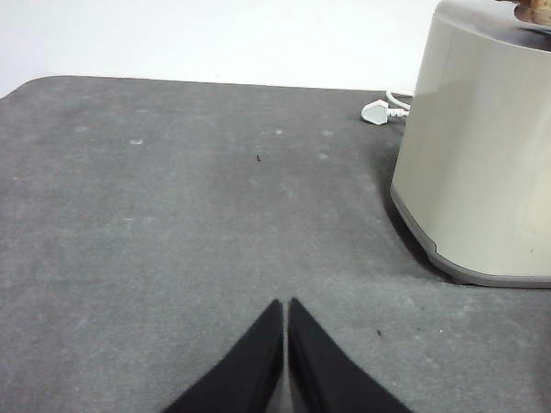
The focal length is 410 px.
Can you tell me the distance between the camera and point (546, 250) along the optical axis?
0.280m

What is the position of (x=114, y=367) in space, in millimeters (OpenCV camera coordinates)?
(-92, 92, 240)

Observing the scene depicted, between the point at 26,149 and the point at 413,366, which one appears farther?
the point at 26,149

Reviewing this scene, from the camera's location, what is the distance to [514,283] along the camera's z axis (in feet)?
0.988

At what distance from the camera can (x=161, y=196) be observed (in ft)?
1.297

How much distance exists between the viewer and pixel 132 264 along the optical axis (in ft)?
1.031

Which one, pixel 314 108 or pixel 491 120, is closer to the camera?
pixel 491 120

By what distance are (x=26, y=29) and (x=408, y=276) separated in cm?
66.3

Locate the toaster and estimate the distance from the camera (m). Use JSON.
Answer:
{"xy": [490, 146], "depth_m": 0.254}

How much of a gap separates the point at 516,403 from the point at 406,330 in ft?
0.235

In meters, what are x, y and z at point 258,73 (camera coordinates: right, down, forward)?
(-0.028, -0.226, 0.708)

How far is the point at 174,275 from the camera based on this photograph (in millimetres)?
307

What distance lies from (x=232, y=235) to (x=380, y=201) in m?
0.157

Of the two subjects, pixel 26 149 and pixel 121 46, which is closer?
pixel 26 149

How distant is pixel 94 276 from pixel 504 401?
276 mm

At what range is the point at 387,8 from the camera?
26.22 inches

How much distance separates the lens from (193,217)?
14.60 inches

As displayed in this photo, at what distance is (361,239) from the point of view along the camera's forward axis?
35.8 cm
